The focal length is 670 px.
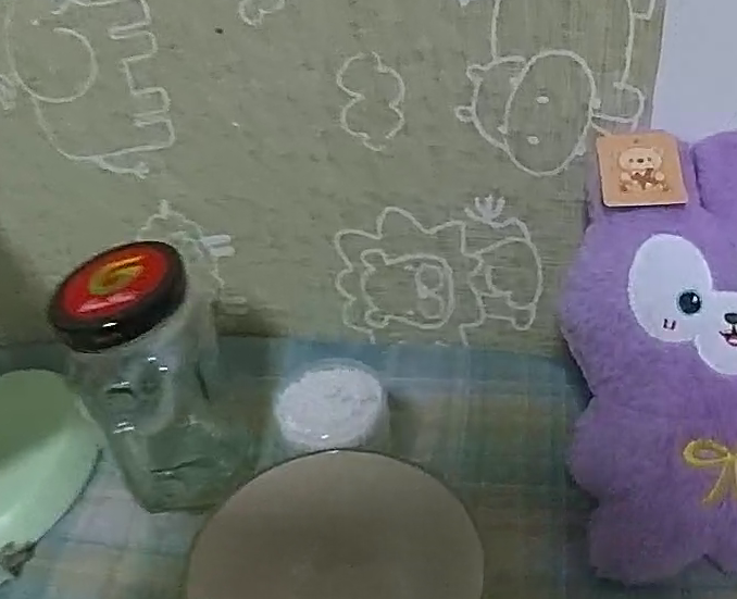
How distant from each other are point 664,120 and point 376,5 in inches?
6.12

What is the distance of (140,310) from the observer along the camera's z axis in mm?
290

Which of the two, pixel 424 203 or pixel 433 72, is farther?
pixel 424 203

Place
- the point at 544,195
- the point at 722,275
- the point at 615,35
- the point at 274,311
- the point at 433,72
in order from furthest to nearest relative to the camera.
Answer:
the point at 274,311, the point at 544,195, the point at 433,72, the point at 615,35, the point at 722,275

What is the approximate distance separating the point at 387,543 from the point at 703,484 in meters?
0.145

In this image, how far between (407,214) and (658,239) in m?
0.149

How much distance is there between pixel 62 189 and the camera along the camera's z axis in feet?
1.357

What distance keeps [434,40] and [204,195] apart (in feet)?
0.545

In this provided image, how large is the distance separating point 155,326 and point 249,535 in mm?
103

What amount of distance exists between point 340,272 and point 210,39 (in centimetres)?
16.4

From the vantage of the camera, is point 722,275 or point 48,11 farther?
point 48,11

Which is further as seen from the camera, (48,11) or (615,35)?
(48,11)

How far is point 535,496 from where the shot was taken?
0.341m

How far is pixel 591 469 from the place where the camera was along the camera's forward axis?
0.296m

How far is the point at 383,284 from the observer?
0.417 m

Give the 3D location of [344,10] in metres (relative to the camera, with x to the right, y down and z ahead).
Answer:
(-0.016, -0.148, 0.319)

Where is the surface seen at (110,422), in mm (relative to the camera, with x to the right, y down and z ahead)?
(-126, 54, 305)

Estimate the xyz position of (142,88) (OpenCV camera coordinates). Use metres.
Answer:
(-0.131, -0.126, 0.362)

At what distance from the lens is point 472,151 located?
0.352 metres

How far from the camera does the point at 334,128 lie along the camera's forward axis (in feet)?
1.181

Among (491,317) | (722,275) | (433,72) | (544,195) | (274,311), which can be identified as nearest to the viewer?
(722,275)

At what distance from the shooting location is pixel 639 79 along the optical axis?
1.006ft

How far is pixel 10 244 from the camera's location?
0.450 m
